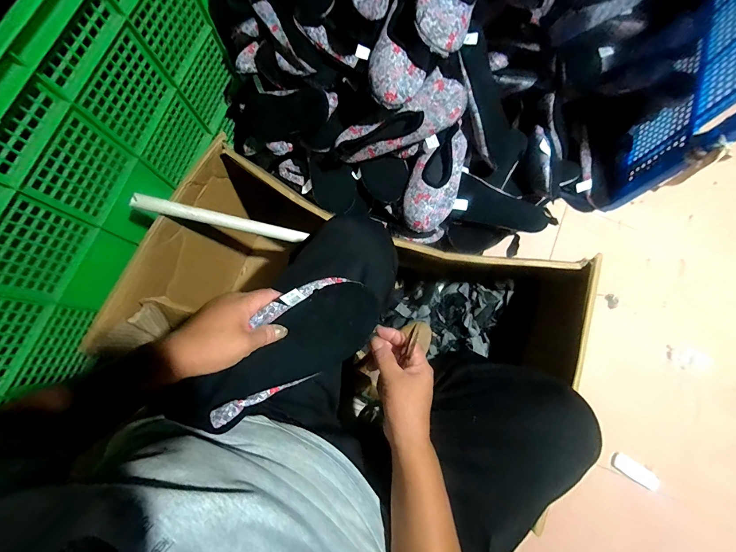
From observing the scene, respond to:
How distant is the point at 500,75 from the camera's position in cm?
66.7

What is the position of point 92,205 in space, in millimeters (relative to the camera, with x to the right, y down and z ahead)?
(-458, -118, 565)

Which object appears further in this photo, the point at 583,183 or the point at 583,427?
the point at 583,183

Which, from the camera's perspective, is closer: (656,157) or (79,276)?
(79,276)

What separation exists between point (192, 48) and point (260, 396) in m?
0.675

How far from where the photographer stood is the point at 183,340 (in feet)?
1.064

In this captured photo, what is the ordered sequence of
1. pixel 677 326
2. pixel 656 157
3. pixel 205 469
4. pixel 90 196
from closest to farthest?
pixel 205 469 → pixel 90 196 → pixel 656 157 → pixel 677 326

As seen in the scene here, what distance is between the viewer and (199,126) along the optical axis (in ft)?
2.396

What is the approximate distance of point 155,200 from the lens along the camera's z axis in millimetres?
569

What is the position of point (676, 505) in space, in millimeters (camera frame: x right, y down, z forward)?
(779, 578, 840)

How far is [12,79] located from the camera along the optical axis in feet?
1.335

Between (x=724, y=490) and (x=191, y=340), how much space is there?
3.918ft

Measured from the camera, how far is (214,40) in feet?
2.291

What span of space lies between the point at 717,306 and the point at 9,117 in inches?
57.83

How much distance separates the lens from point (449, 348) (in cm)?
78.3

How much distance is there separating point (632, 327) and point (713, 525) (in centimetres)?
46.7

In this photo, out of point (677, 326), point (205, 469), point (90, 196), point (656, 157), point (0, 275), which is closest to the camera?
point (205, 469)

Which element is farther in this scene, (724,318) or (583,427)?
(724,318)

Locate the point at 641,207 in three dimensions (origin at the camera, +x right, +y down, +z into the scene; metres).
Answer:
(0.757, -0.191, 0.916)

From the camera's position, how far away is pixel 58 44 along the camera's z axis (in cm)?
44.0

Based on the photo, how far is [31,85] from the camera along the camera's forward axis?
43.0 centimetres

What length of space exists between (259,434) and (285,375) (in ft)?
0.220

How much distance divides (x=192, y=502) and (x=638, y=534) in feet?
3.872
